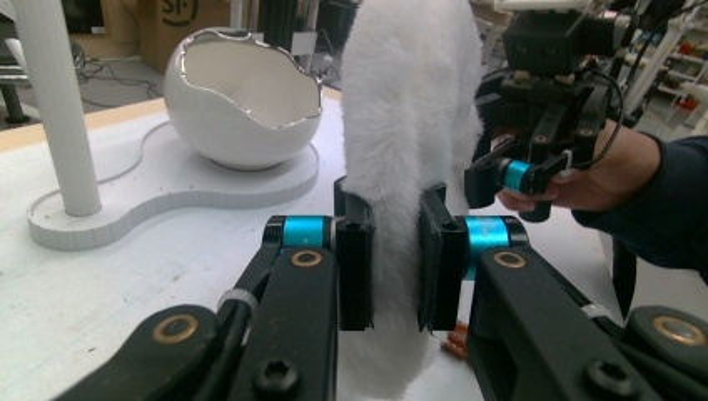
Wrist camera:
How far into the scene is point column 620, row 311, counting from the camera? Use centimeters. about 30.1 cm
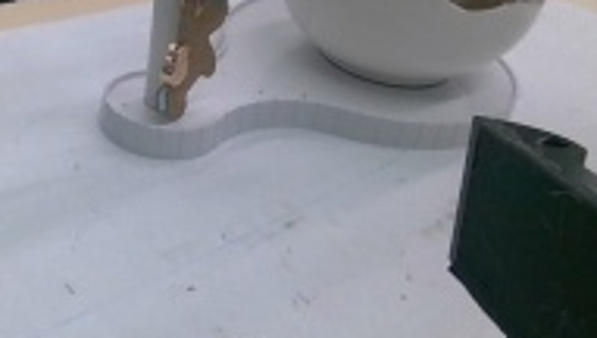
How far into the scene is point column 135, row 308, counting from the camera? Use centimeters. about 22.2 cm
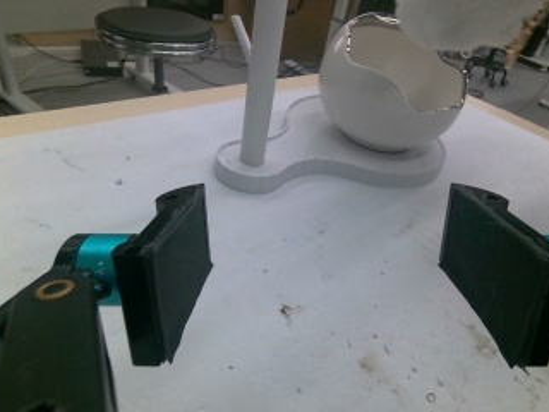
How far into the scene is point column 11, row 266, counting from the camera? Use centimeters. about 20.5 cm
